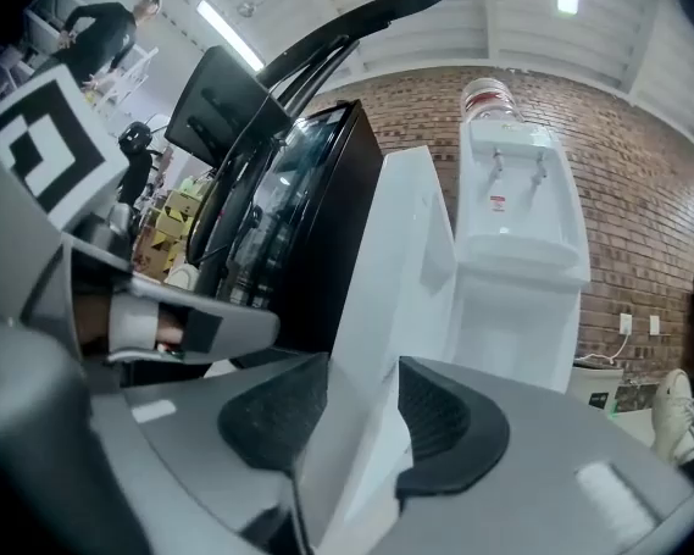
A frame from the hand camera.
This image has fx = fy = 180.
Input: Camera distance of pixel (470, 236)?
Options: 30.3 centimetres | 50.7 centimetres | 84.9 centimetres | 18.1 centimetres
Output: 30.3 centimetres
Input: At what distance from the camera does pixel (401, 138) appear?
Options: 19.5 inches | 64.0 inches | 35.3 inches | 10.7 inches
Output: 35.3 inches
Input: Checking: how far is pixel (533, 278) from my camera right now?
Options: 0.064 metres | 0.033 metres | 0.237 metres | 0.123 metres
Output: 0.237 metres
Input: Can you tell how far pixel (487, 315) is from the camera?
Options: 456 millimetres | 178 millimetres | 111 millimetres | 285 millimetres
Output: 285 millimetres
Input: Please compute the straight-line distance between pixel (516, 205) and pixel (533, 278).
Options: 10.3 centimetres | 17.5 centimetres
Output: 17.5 centimetres
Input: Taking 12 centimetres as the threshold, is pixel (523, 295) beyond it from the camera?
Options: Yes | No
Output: Yes
